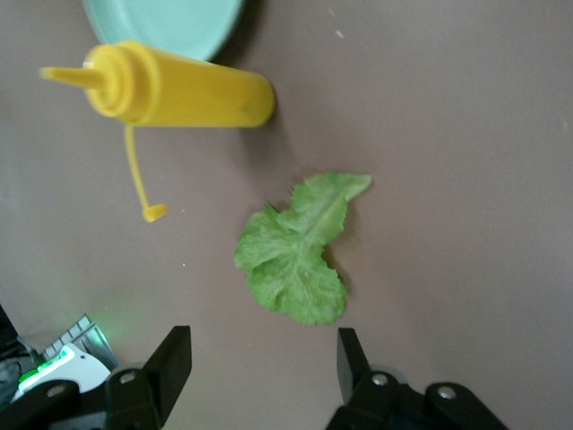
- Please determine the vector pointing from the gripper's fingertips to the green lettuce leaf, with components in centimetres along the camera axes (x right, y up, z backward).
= [1.3, -0.3, -17.0]
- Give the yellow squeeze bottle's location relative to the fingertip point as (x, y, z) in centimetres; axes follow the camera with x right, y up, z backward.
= [-7.0, 13.0, -2.1]
